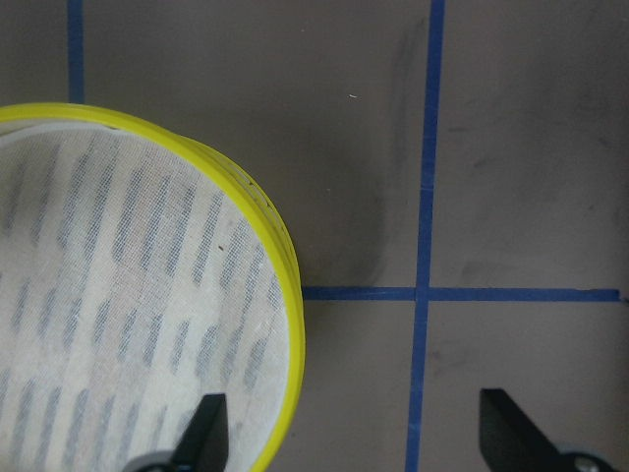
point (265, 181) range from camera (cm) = 32
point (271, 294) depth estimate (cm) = 23
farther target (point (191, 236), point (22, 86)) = point (22, 86)
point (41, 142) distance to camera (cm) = 22
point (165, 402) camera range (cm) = 24
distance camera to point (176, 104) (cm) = 31
